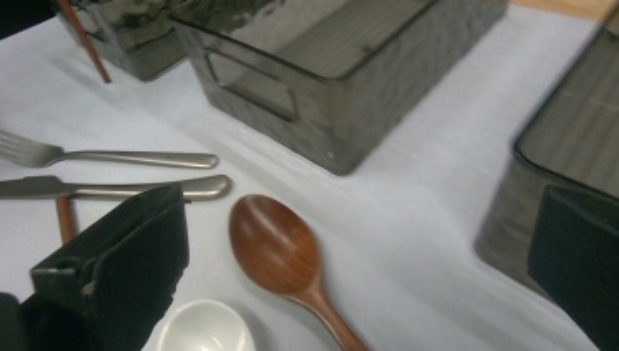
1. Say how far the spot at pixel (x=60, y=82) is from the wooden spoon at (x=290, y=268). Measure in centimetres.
roughly 32.1 centimetres
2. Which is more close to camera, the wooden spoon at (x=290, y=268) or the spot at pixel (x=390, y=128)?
the wooden spoon at (x=290, y=268)
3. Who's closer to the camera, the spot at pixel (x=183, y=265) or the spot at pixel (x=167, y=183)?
the spot at pixel (x=183, y=265)
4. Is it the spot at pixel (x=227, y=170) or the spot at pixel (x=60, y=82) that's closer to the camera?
the spot at pixel (x=227, y=170)
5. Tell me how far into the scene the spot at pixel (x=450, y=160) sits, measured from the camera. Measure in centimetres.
roughly 23.2 centimetres
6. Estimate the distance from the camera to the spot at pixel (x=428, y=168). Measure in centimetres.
roughly 22.9 centimetres
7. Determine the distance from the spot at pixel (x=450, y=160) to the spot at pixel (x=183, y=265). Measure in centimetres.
roughly 19.3 centimetres
